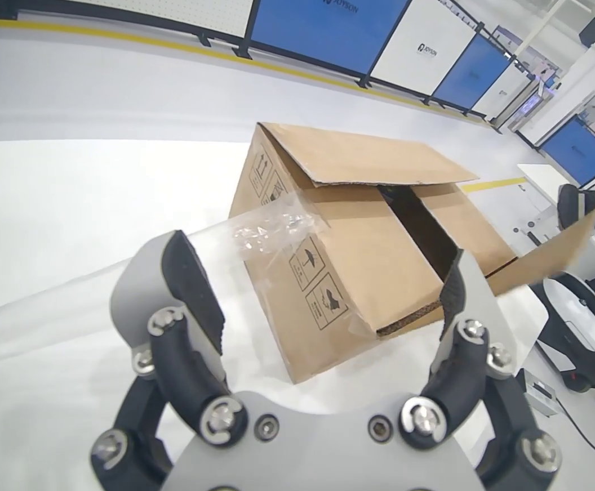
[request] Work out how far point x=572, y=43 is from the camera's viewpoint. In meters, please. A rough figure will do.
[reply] 3.93 m
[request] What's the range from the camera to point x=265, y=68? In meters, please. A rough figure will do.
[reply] 2.24 m
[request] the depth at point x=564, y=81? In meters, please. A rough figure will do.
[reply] 4.11 m
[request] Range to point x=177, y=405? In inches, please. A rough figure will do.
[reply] 3 in
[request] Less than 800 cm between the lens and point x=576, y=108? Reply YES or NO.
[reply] YES
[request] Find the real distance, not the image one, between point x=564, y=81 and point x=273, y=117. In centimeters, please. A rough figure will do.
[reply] 597 cm
